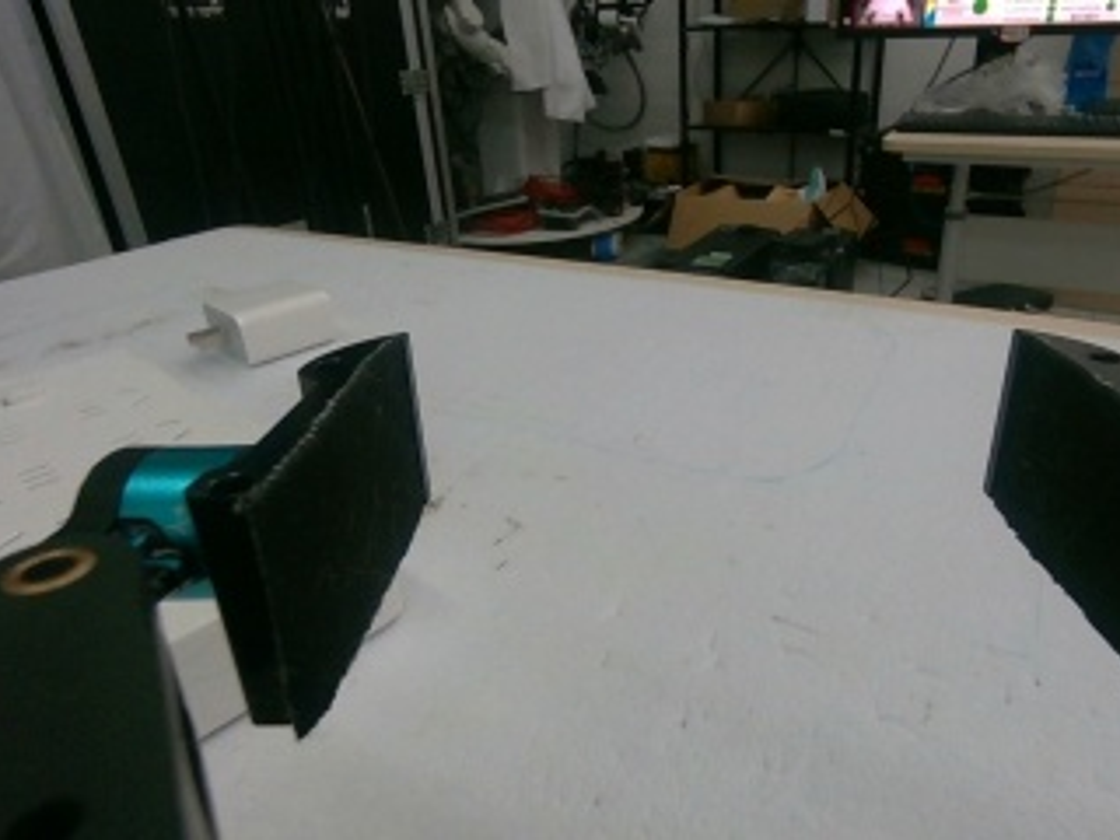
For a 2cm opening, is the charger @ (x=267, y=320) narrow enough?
No

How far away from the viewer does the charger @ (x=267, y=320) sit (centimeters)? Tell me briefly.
Somewhere near 38cm.

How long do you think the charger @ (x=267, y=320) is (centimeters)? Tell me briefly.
Estimated 7cm.

